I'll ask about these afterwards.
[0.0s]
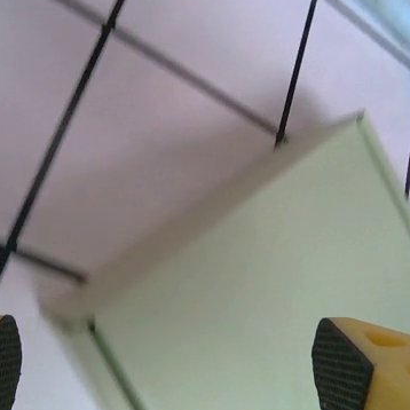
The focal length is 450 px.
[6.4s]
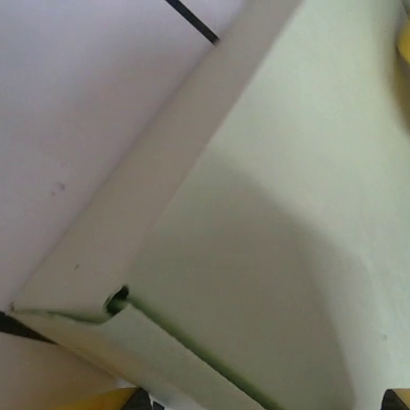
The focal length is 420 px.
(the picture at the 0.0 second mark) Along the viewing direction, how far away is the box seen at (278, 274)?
Close to 160 mm.
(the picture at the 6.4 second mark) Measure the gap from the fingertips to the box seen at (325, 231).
Estimated at 44 mm.
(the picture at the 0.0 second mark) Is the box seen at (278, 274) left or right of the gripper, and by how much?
Roughly 40 mm right.
